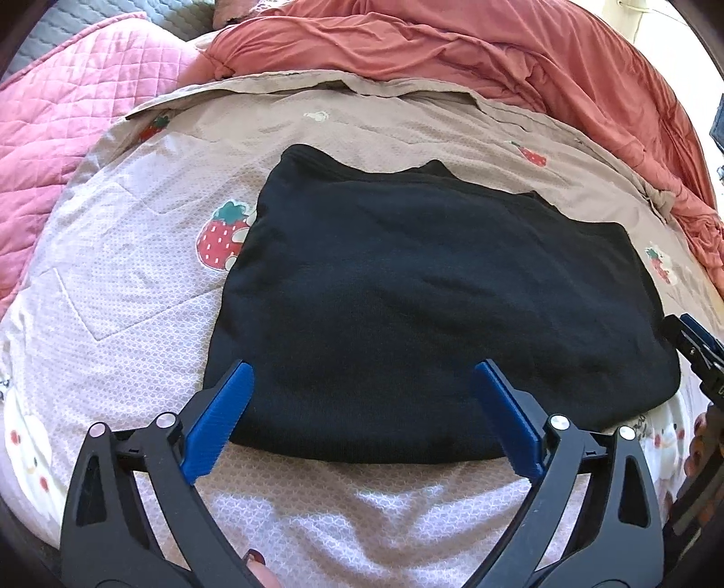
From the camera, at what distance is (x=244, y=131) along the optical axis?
28.9 centimetres

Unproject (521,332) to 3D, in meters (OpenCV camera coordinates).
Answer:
(0.094, 0.026, 0.143)

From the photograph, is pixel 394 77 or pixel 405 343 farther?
pixel 394 77

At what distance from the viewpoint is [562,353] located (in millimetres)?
138

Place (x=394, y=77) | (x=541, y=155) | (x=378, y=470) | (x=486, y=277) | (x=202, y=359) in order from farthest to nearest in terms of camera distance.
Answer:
(x=394, y=77), (x=541, y=155), (x=486, y=277), (x=202, y=359), (x=378, y=470)

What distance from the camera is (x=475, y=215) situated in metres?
0.198

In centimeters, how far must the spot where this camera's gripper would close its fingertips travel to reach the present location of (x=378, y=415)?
2.8

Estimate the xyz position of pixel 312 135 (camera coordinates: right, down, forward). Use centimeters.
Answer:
(-5.7, -17.7, 28.5)

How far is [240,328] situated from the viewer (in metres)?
0.131

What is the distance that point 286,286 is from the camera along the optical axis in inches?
5.85

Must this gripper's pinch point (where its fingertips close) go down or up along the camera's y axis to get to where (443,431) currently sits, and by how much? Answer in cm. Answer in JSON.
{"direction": "down", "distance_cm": 3.4}

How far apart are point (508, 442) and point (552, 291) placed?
0.452 feet

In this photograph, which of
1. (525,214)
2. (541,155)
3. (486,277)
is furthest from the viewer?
(541,155)

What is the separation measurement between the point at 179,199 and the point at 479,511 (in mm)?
328

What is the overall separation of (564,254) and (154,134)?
0.527m

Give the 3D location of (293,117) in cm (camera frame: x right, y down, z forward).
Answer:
(-9.0, -22.7, 31.2)

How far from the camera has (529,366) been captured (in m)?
0.133

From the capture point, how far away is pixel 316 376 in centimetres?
12.4

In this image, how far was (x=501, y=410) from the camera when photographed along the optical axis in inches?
3.16

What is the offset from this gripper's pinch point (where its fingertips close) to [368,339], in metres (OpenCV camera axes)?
(0.004, -0.010, 0.003)

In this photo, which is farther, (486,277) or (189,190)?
(189,190)

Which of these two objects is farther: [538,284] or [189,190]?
[189,190]

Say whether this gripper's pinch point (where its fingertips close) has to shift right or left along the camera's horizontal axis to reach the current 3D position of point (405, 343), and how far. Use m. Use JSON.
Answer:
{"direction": "right", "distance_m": 0.022}

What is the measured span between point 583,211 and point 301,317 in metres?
0.383

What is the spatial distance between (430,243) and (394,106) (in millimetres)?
317

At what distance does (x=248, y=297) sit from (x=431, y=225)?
12.6 centimetres

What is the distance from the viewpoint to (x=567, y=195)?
0.293 meters
